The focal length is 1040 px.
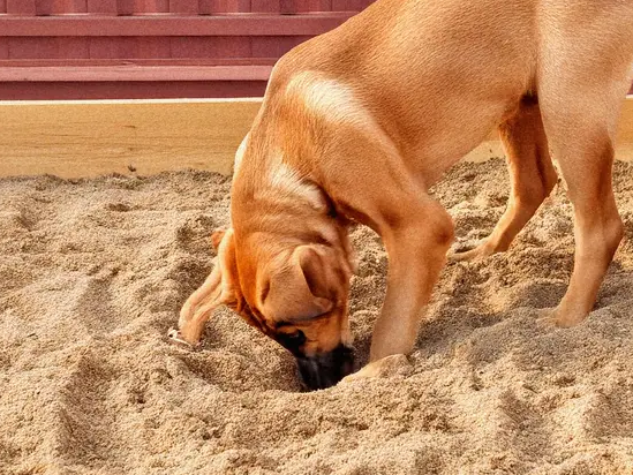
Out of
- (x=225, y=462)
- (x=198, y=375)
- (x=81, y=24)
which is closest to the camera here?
(x=225, y=462)

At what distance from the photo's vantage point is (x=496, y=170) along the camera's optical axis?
5.27 meters

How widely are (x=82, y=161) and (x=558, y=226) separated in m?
2.44

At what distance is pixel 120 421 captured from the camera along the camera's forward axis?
3.03 m

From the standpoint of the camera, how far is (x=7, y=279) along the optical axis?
162 inches

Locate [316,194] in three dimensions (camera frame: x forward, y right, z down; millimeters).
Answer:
(3519, 0, -146)

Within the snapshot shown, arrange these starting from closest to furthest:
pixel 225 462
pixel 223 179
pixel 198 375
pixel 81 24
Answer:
1. pixel 225 462
2. pixel 198 375
3. pixel 223 179
4. pixel 81 24

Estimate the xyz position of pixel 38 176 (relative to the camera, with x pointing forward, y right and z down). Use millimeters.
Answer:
(5355, -1431, -312)

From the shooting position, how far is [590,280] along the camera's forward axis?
12.2 feet

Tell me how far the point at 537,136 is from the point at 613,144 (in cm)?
64

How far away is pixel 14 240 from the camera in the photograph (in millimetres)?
4458

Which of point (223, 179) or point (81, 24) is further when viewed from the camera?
point (81, 24)

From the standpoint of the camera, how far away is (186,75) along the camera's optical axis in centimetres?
644

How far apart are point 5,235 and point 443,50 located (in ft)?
6.91

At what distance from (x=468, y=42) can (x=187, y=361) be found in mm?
1437

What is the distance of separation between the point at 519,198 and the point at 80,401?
6.66ft

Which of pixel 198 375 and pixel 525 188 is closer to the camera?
pixel 198 375

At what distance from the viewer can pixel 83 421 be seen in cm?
301

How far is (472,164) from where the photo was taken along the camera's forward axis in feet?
17.5

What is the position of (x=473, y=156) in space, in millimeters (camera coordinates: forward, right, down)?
(5369, 808, -419)

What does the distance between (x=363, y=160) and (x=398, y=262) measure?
37 cm

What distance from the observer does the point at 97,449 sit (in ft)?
9.44
